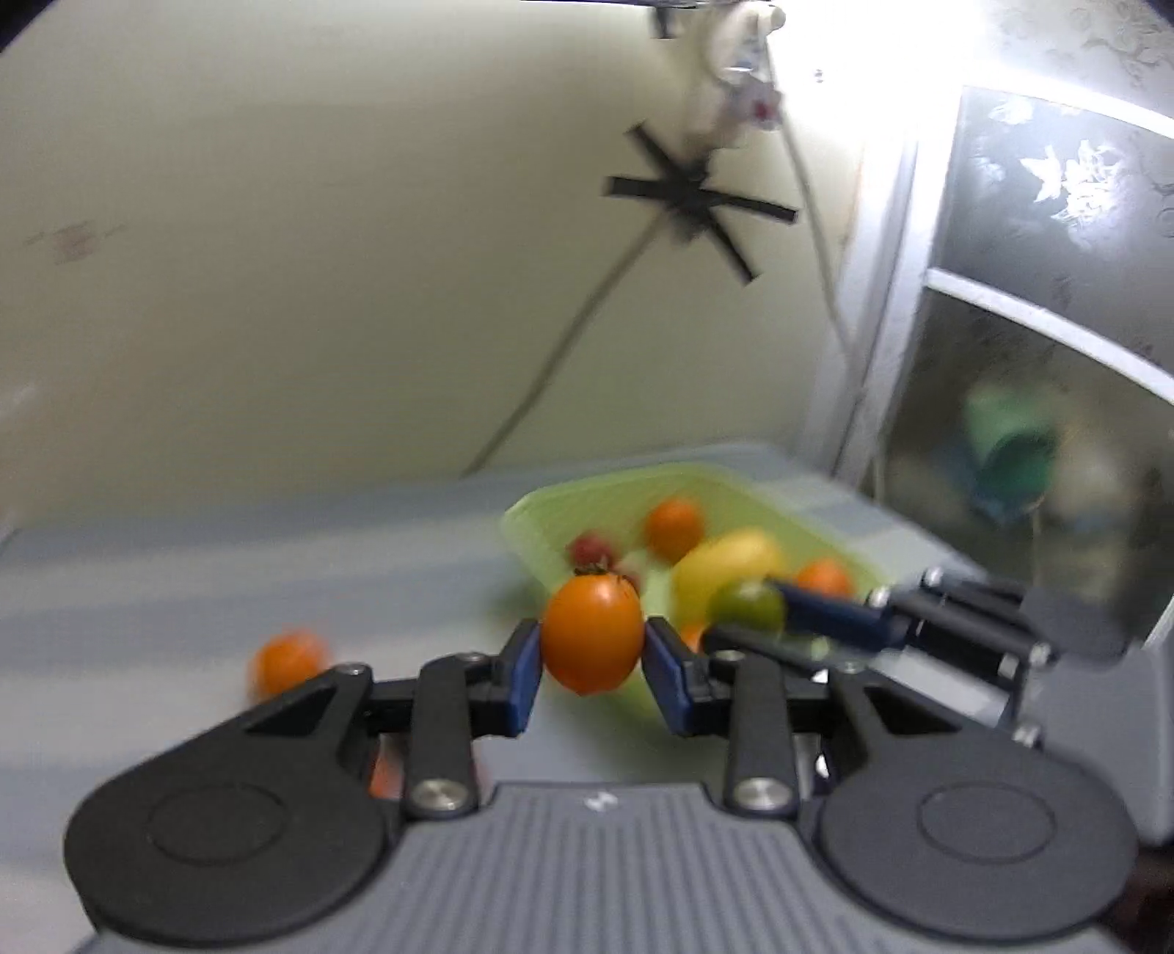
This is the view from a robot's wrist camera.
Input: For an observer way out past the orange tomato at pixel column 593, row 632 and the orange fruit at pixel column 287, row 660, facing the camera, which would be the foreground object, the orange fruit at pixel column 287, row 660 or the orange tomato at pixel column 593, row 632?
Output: The orange fruit.
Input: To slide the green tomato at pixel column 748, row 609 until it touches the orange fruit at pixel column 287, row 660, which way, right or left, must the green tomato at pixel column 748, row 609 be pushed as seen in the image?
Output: Left.
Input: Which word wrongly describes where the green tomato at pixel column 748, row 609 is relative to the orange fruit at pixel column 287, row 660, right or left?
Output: Left.
